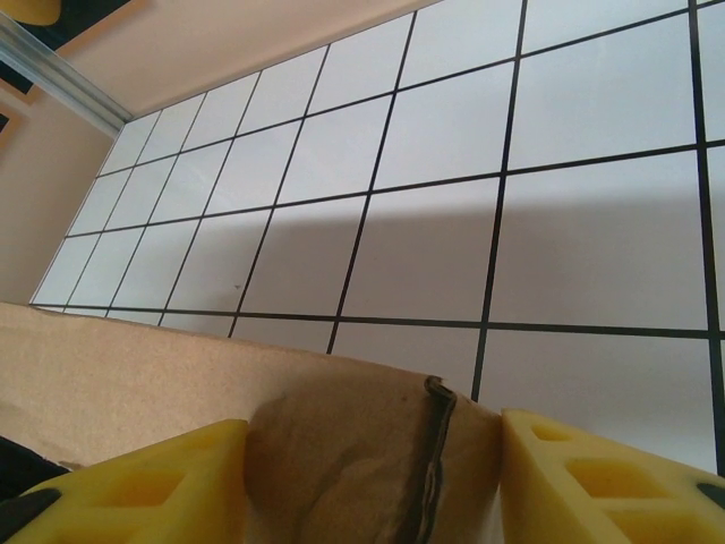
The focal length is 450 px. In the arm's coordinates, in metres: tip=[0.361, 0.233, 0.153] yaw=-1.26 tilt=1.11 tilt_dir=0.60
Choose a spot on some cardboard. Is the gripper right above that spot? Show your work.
Cardboard: pixel (366, 452)
Spot straight below the gripper: (372, 441)
Error right in the image ≈ 0.007 m
Error up in the image ≈ -0.005 m
Image right, in the arm's axes = (cos(yaw), sin(yaw)) = (cos(-1.26), sin(-1.26)) = (0.306, -0.952)
Image up, in the arm's axes = (-sin(yaw), cos(yaw)) = (0.952, 0.306)
Move = error right * image right + error up * image up = 0.007 * (0.306, -0.952) + (-0.005) * (0.952, 0.306) = (-0.003, -0.008) m
New position = tip + move = (0.361, 0.233) + (-0.003, -0.008) = (0.358, 0.225) m
Distance to move = sqrt((-0.003)^2 + (-0.008)^2) = 0.009 m
Lined up (within 0.02 m)? 0.009 < 0.02, so yes
